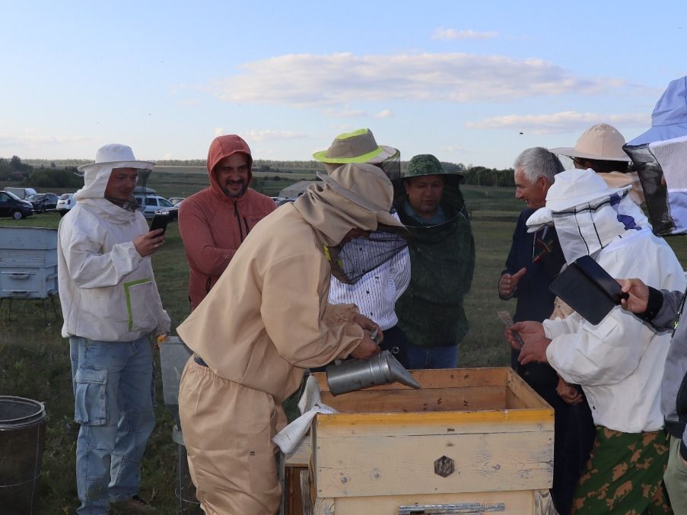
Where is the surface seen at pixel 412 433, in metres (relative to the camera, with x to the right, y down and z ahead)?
(0.26, 0.65, 3.08)

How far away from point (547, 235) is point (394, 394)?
52.7 inches

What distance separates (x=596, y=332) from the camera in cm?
330

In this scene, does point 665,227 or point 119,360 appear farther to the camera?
point 119,360

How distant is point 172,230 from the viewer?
33.9 metres

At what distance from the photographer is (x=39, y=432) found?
192 inches

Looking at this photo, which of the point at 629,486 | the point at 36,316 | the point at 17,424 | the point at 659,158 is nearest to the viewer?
the point at 659,158

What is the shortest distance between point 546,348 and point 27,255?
384 inches

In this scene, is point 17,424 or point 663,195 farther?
point 17,424

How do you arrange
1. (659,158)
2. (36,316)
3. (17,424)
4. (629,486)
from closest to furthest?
(659,158) < (629,486) < (17,424) < (36,316)

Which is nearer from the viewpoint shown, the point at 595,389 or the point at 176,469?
the point at 595,389

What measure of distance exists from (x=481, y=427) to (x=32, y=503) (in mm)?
2966

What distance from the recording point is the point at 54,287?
12170 mm

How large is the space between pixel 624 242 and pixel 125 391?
303cm

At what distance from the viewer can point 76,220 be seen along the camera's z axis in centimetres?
472

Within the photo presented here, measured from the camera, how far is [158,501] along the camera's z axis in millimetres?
5289

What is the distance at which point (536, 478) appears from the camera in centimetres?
313

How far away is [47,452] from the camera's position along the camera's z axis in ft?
20.4

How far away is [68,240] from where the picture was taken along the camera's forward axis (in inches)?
184

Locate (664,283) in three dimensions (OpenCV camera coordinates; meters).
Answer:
(1.35, 0.11, 3.42)

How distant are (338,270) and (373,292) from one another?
0.67 meters

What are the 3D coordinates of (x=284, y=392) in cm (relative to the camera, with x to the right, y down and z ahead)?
(-25, 58, 361)

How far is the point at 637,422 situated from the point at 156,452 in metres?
3.90
